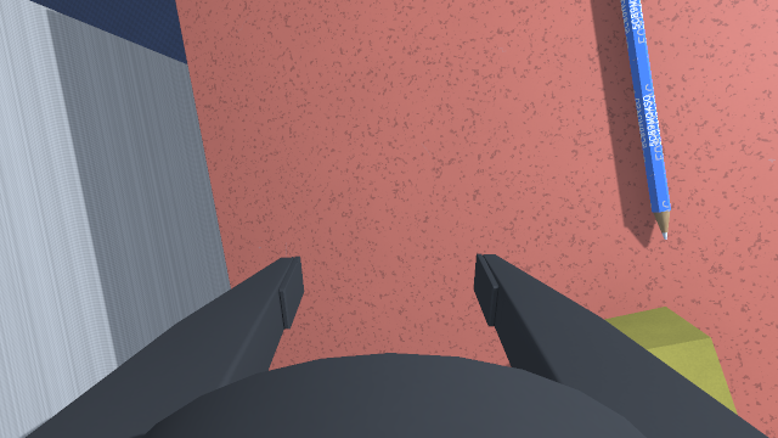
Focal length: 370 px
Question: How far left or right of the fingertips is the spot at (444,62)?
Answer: right 3.0 cm

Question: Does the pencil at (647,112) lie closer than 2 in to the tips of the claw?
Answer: no

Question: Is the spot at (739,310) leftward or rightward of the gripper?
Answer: right

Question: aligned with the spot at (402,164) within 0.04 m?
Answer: yes

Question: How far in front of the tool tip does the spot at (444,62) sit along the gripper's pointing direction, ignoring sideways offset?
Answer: about 9.7 cm

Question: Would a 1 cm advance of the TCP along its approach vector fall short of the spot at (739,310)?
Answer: yes

